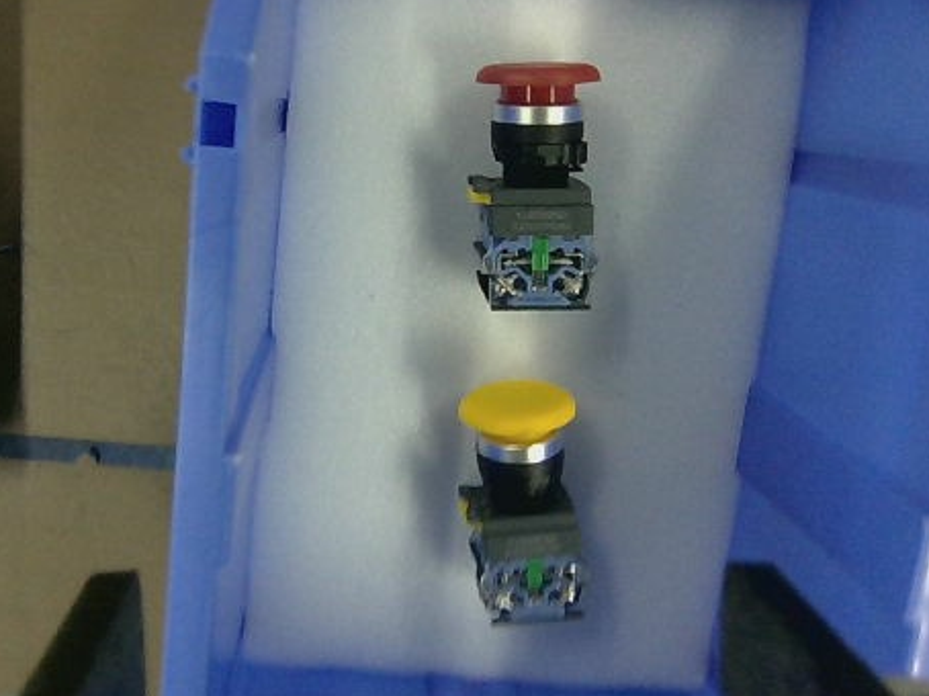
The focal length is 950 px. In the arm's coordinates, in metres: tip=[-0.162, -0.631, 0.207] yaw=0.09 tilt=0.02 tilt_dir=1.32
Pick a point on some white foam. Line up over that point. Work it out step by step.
White foam: pixel (385, 328)
Spot straight below the gripper: (388, 362)
Gap right in the picture ≈ -0.001 m
Gap up in the picture ≈ 0.012 m
Picture right, in the arm's axes = (cos(yaw), sin(yaw)) = (cos(0.09), sin(0.09)) = (0.996, 0.090)
Picture up, in the arm's axes = (-sin(yaw), cos(yaw)) = (-0.090, 0.996)
Move = gap right × picture right + gap up × picture up = -0.001 × (0.996, 0.090) + 0.012 × (-0.090, 0.996) = (-0.002, 0.012) m
Target = tip + move = (-0.162, -0.631) + (-0.002, 0.012) = (-0.164, -0.619) m
Distance to move = √((-0.002)² + 0.012²) = 0.012 m
Lined up already (within 0.02 m)? 0.012 < 0.02, so yes
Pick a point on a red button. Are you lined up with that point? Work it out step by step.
Red button: pixel (531, 82)
Spot straight below the gripper: (388, 362)
Gap right in the picture ≈ 0.044 m
Gap up in the picture ≈ 0.094 m
Picture right, in the arm's axes = (cos(yaw), sin(yaw)) = (cos(0.09), sin(0.09)) = (0.996, 0.090)
Picture up, in the arm's axes = (-sin(yaw), cos(yaw)) = (-0.090, 0.996)
Move = gap right × picture right + gap up × picture up = 0.044 × (0.996, 0.090) + 0.094 × (-0.090, 0.996) = (0.035, 0.098) m
Target = tip + move = (-0.162, -0.631) + (0.035, 0.098) = (-0.127, -0.533) m
Distance to move = √(0.035² + 0.098²) = 0.104 m
Lined up (within 0.02 m)? 0.104 ≥ 0.02, so no
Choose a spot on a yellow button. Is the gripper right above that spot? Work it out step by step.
Yellow button: pixel (522, 410)
Spot straight below the gripper: (388, 362)
Gap right in the picture ≈ 0.044 m
Gap up in the picture ≈ -0.012 m
Picture right, in the arm's axes = (cos(yaw), sin(yaw)) = (cos(0.09), sin(0.09)) = (0.996, 0.090)
Picture up, in the arm's axes = (-sin(yaw), cos(yaw)) = (-0.090, 0.996)
Move = gap right × picture right + gap up × picture up = 0.044 × (0.996, 0.090) + (-0.012) × (-0.090, 0.996) = (0.045, -0.008) m
Target = tip + move = (-0.162, -0.631) + (0.045, -0.008) = (-0.117, -0.639) m
Distance to move = √(0.045² + (-0.008)²) = 0.046 m
Lined up (within 0.02 m)? 0.046 ≥ 0.02, so no
